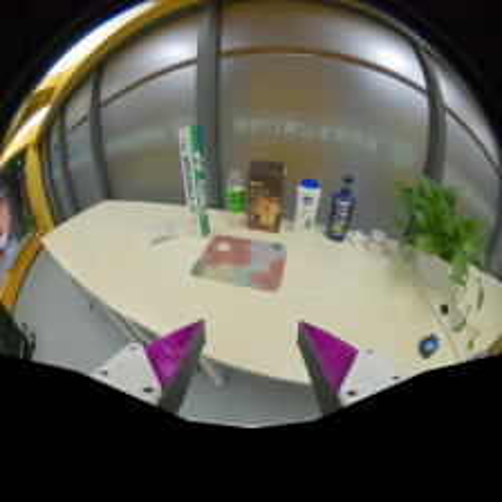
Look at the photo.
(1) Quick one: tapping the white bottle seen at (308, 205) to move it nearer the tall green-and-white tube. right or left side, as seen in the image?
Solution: right
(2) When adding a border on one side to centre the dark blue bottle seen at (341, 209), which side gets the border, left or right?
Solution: right
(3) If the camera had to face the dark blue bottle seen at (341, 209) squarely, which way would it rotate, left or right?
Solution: right
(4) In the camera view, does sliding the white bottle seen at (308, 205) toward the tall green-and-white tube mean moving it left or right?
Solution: left
